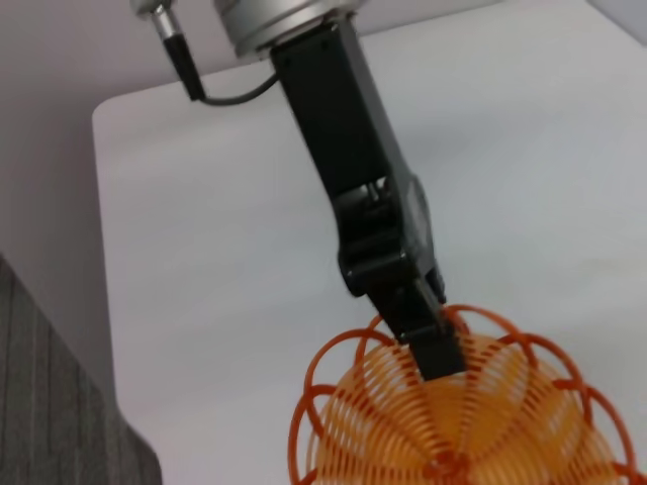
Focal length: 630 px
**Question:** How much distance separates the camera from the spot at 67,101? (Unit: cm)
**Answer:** It's 61 centimeters away.

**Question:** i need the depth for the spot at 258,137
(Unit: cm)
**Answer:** Estimated at 54 centimeters.

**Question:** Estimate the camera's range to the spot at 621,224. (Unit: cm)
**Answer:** Depth: 45 centimeters.

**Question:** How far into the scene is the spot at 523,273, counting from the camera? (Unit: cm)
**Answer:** It's roughly 44 centimeters from the lens.

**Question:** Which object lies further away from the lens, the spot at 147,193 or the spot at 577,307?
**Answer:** Probably the spot at 147,193.

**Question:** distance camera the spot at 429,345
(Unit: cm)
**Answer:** Depth: 22 centimeters.

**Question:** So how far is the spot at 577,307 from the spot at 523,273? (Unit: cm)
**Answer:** ~4 centimeters

